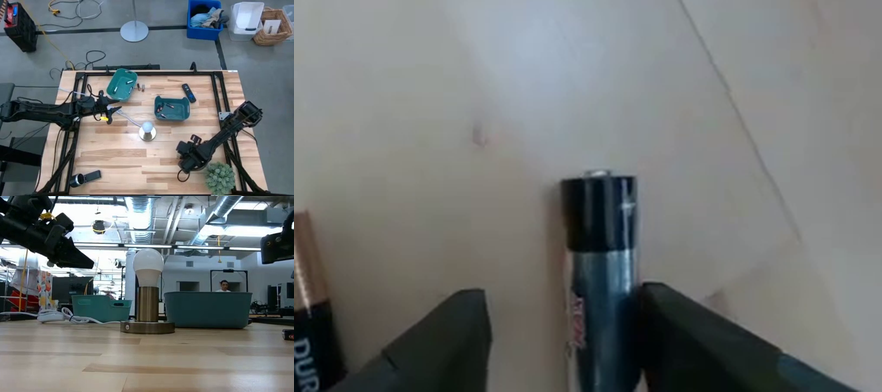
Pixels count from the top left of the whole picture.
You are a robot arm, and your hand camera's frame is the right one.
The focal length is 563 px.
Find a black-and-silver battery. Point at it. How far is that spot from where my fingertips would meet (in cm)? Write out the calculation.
Where the fingertips would meet: pixel (560, 307), depth ≈ 10.9 cm
Black-and-silver battery: pixel (601, 314), depth ≈ 9.4 cm
Forward = object depth − fingertip depth = 9.4 − 10.9 = -1.5 cm
Right of the fingertips ≈ 0.5 cm
Down from the fingertips ≈ -0.1 cm
Straight-line distance = √(forward² + right² + down²) = √((-1.5)² + 0.5² + (-0.1)²) = 1.6 cm
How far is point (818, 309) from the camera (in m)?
0.114
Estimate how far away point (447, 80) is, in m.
0.100
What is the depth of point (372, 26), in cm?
9.7
